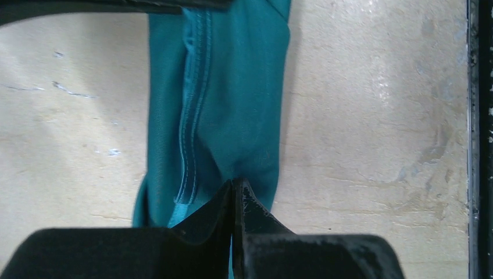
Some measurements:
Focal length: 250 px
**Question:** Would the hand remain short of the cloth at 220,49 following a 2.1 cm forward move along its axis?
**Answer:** yes

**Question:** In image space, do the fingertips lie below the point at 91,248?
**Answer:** no

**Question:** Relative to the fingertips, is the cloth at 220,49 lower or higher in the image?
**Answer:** higher

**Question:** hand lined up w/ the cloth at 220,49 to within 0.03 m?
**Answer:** no

